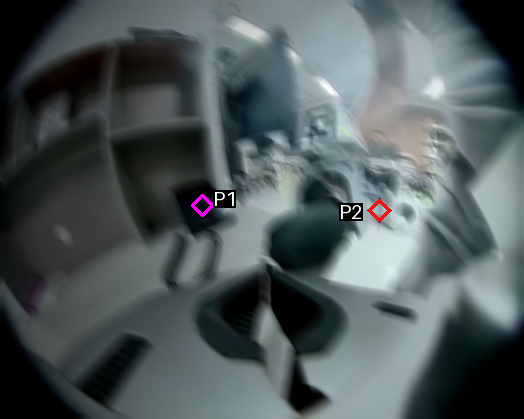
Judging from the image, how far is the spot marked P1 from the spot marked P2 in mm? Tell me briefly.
It's about 2318 mm.
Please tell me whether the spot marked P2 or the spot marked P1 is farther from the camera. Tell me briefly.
The spot marked P2 is the more distant one.
